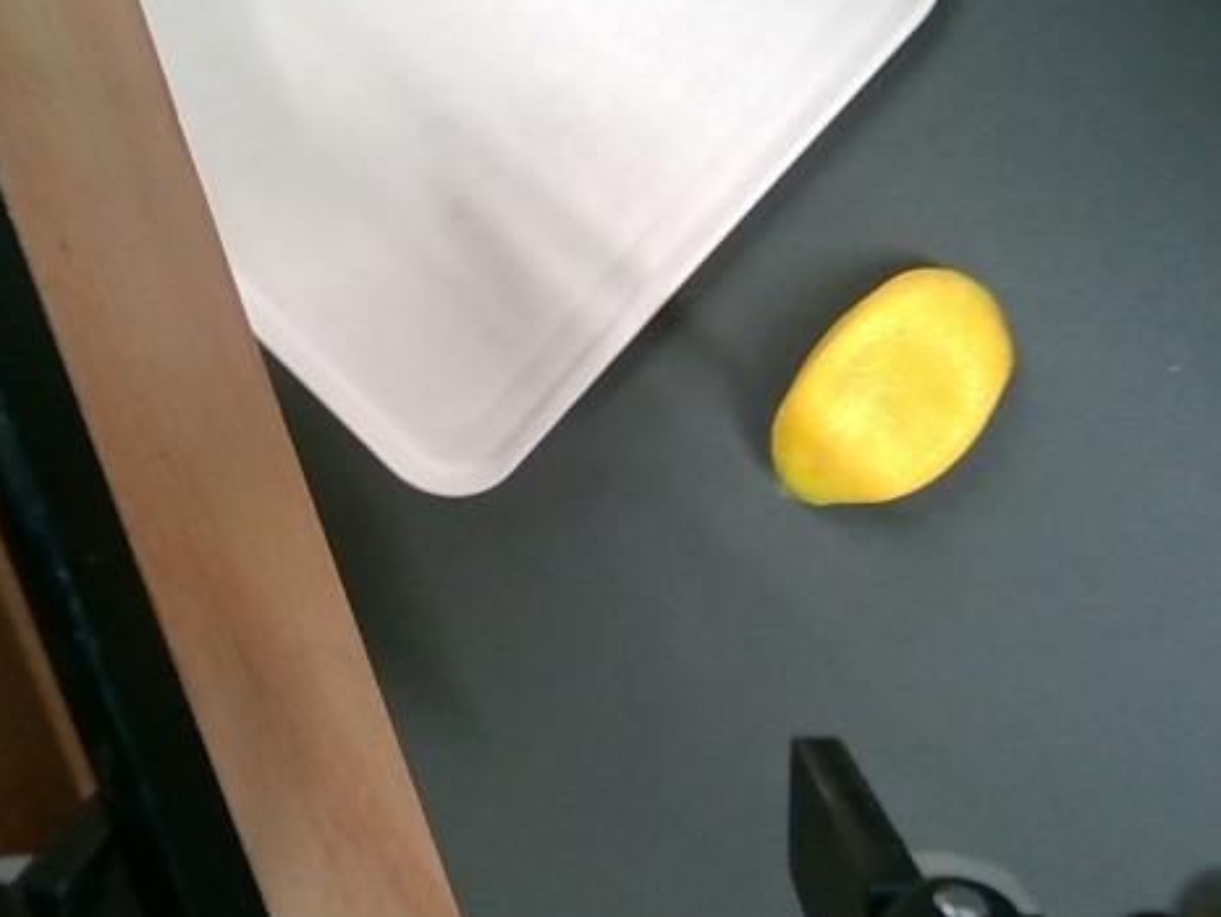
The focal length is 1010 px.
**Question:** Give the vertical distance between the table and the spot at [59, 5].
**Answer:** 0.198 m

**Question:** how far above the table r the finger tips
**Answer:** 0.223 m

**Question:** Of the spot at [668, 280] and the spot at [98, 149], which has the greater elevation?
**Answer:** the spot at [98, 149]

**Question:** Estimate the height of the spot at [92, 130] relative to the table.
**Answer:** 0.202 m

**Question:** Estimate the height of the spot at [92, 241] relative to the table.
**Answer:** 0.214 m

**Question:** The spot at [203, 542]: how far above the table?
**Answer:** 0.215 m

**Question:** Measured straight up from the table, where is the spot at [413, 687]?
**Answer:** 0.000 m

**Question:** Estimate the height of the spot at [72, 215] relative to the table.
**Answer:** 0.216 m

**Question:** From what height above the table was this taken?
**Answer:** 0.354 m

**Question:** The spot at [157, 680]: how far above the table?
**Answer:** 0.261 m

